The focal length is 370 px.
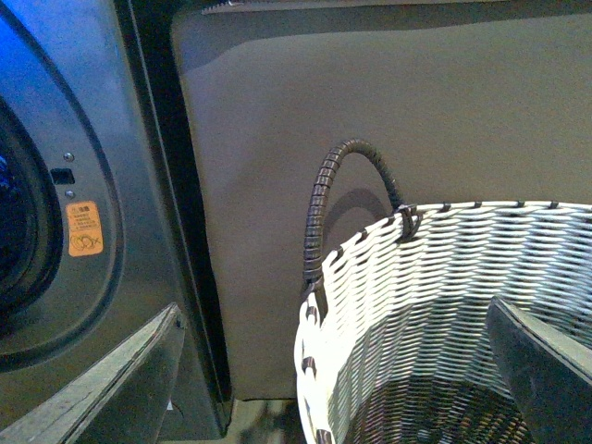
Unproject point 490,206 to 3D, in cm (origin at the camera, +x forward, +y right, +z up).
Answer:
(34.1, 18.1, 1.8)

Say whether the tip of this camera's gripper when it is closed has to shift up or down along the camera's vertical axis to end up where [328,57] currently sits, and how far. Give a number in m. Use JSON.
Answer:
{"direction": "up", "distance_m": 0.158}

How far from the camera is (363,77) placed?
30.1 centimetres

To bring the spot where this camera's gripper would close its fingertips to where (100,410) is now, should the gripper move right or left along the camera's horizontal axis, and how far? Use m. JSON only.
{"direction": "left", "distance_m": 0.043}

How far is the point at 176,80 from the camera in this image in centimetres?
31.6

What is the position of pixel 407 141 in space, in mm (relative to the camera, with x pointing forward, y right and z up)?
(325, 98, 75)

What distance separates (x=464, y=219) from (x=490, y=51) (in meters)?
0.14

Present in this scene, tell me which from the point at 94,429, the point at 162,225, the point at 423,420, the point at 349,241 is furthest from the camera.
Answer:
the point at 423,420

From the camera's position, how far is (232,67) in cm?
29.8

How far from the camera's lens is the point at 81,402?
0.07m

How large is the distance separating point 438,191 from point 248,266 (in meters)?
0.21

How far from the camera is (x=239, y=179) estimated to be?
1.138 ft

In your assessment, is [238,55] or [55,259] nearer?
[238,55]

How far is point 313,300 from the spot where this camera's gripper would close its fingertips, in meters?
0.13

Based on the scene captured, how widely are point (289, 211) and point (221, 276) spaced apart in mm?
113

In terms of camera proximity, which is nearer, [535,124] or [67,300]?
[535,124]

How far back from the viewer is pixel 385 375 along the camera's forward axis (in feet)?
1.36

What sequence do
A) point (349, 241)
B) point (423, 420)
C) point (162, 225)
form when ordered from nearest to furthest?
1. point (349, 241)
2. point (162, 225)
3. point (423, 420)

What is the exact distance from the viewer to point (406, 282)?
0.36 m

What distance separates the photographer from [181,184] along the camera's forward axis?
354 millimetres

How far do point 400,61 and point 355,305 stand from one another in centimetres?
20.5

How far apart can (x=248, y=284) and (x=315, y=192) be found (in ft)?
0.68

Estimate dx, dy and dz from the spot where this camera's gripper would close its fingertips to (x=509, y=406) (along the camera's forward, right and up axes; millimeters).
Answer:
(-14, 43, -20)

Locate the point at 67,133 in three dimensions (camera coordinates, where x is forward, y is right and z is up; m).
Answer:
(0.306, -0.191, 0.078)

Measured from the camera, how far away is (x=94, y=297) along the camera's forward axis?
39.0 cm
